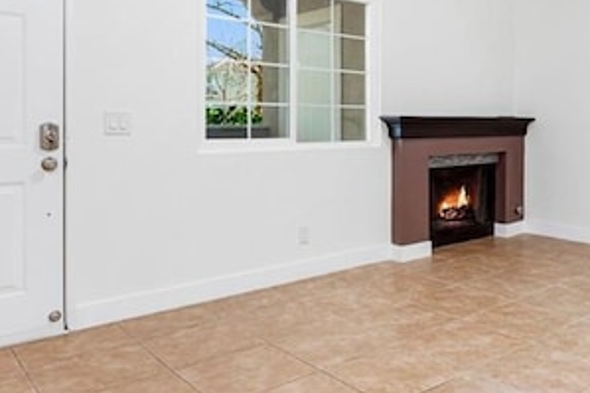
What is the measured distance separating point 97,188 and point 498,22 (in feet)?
12.8

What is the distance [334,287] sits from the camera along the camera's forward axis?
3997mm

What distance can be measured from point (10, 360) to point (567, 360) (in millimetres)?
2662

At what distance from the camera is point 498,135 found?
5.08 m

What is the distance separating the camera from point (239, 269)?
13.1 ft

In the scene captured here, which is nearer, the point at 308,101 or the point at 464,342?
the point at 464,342

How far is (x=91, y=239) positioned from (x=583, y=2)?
4.42m

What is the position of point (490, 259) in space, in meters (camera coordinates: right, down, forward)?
(1.61, 0.53, 4.51)

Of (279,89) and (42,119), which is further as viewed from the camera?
(279,89)

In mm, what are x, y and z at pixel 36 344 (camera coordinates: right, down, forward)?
(-1258, 725, 3373)

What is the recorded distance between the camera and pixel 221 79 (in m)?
3.92

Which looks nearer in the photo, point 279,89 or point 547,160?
point 279,89

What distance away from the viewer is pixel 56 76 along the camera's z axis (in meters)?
3.32

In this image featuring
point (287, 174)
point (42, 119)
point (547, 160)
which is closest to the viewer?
point (42, 119)

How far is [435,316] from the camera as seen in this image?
329 cm

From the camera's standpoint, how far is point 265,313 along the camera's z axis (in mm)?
3582

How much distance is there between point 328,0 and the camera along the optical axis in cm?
429

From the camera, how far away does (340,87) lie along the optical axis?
447 centimetres

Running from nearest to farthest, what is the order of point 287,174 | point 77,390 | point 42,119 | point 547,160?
point 77,390
point 42,119
point 287,174
point 547,160

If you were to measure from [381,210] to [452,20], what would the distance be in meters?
1.88

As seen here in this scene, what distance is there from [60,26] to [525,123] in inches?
158

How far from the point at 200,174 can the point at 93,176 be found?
23.6 inches

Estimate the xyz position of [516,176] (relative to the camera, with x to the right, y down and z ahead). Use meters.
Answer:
(2.20, -0.18, 5.31)
